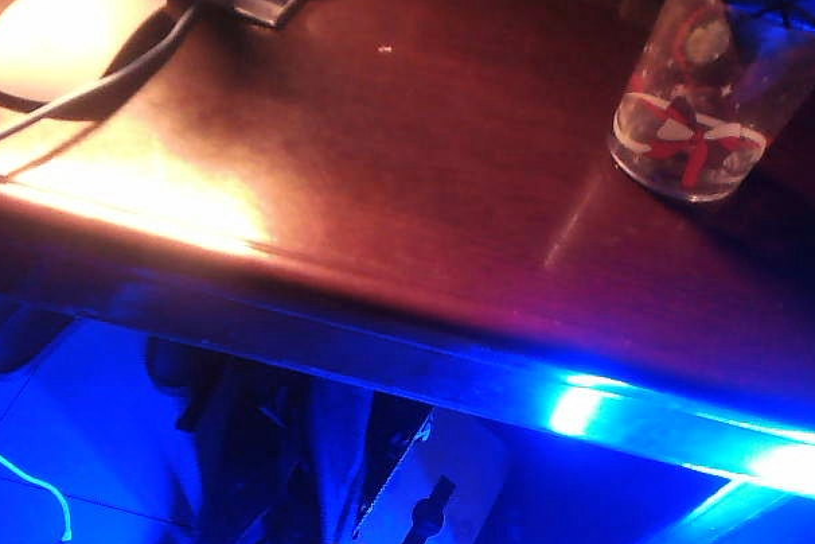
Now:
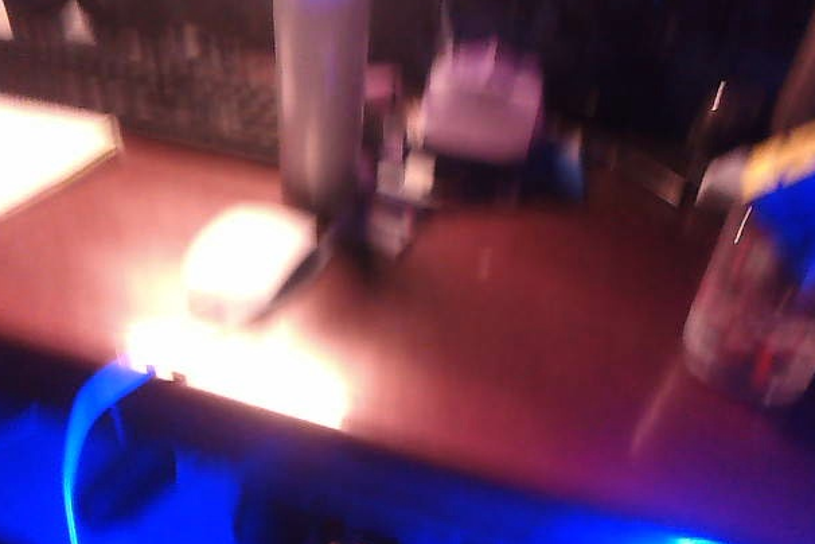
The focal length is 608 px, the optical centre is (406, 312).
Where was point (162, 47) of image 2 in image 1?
out of view
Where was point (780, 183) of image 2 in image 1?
out of view
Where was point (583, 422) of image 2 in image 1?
[495, 229]
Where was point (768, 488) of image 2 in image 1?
[690, 295]
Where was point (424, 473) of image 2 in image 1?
[307, 296]
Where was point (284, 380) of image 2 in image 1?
[123, 186]
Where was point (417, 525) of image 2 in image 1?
[305, 353]
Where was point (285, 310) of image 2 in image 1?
[124, 95]
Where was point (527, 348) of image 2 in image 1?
[435, 143]
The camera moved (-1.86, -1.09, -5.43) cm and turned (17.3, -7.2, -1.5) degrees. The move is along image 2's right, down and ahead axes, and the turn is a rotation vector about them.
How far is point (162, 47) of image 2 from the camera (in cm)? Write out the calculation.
Match in image 1: out of view, so can't triangulate
Depth by eye: about 71.9 cm
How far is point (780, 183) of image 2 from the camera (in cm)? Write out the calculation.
Match in image 1: out of view, so can't triangulate
Depth by eye: about 29.9 cm
